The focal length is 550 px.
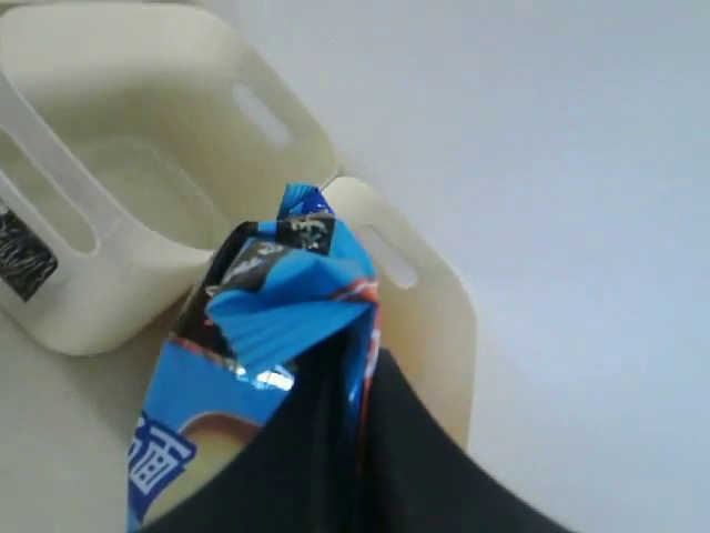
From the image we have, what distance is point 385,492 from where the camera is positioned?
0.224ft

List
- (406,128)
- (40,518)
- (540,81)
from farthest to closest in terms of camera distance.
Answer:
(406,128) > (540,81) > (40,518)

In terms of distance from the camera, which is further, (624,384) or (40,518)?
(624,384)

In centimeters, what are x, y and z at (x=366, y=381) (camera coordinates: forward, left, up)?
(10.0, -0.2, -2.5)

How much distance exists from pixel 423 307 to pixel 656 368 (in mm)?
197

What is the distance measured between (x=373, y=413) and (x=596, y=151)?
37.6 centimetres

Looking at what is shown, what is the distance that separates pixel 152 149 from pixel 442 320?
312 millimetres

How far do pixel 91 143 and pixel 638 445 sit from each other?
0.546m

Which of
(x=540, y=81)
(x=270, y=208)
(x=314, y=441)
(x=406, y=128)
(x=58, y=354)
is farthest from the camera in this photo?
(x=270, y=208)

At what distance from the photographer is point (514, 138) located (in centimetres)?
42.6

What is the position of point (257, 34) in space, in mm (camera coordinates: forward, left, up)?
(471, 82, 178)

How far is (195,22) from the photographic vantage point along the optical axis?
0.445 metres

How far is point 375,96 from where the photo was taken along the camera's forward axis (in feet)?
1.488

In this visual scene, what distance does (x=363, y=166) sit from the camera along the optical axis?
0.483m

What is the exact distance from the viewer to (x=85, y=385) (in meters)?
0.361

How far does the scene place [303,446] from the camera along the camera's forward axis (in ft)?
0.259

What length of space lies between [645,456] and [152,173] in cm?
51.6

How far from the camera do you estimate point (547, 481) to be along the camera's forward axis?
548 millimetres

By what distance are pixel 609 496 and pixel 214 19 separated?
1.848ft

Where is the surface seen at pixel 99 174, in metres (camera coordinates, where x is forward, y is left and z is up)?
(0.464, 0.214, 0.058)

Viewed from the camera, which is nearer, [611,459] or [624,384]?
[624,384]

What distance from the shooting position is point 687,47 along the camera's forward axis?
0.360 metres

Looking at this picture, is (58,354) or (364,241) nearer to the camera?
(58,354)
